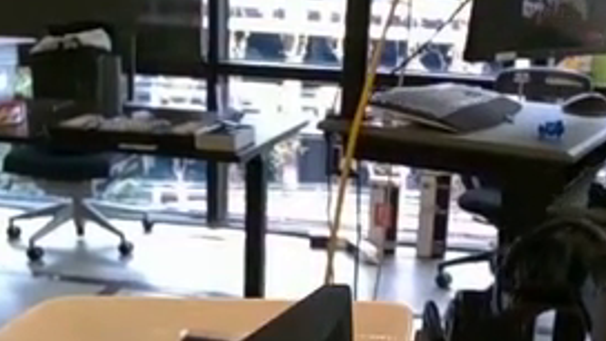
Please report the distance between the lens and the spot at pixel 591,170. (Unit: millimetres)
1169
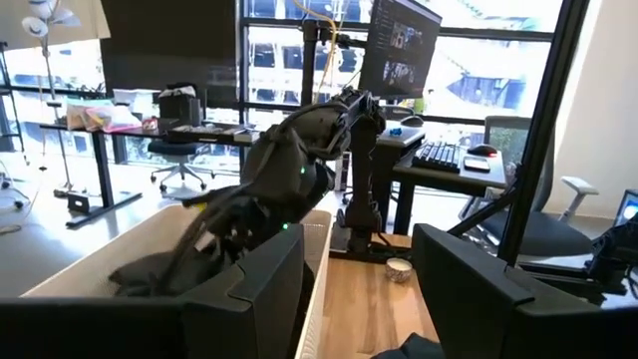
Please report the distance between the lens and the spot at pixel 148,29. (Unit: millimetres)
3184
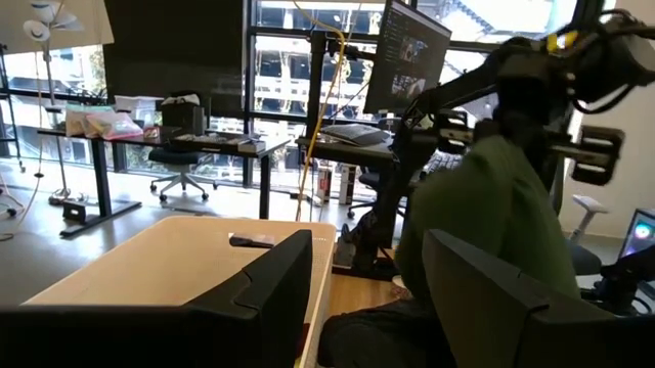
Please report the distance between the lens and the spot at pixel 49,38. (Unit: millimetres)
2441
